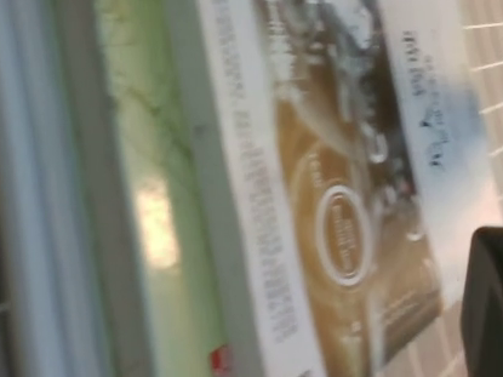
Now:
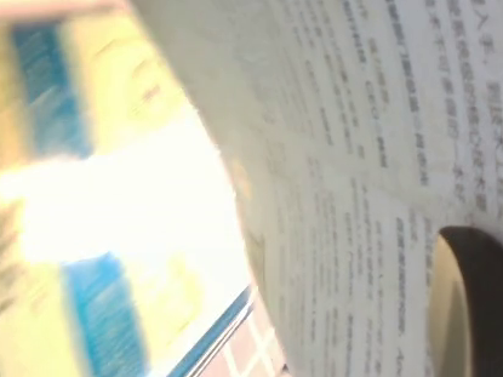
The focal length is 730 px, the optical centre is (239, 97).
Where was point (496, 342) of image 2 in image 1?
on the gripper
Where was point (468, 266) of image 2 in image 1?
on the gripper
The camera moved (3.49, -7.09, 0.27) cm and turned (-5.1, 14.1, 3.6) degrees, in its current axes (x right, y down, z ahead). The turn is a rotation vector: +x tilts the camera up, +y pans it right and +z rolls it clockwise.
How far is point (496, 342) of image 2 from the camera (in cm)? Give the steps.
Same point in image 1: it moves with the camera, so can't triangulate
Depth by eye ≈ 7.8 cm
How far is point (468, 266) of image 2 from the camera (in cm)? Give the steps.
Same point in image 1: it moves with the camera, so can't triangulate
Depth by eye ≈ 9.6 cm
